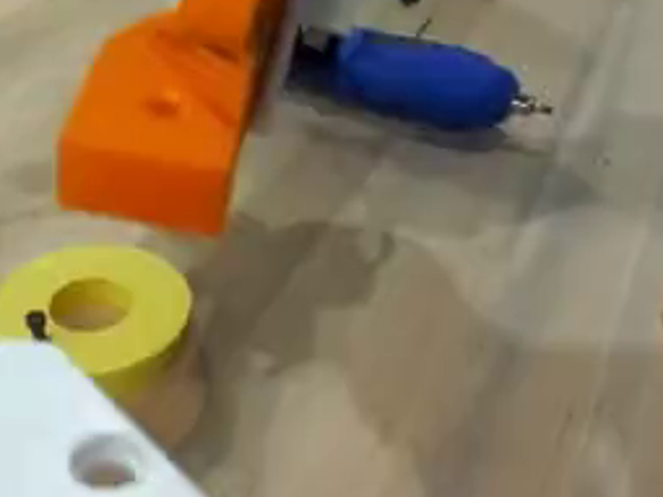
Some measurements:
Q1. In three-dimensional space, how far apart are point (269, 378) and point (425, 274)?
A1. 10.4 cm

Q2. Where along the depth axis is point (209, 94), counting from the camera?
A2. 21.0 cm

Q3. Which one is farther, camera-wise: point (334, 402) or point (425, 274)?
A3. point (425, 274)

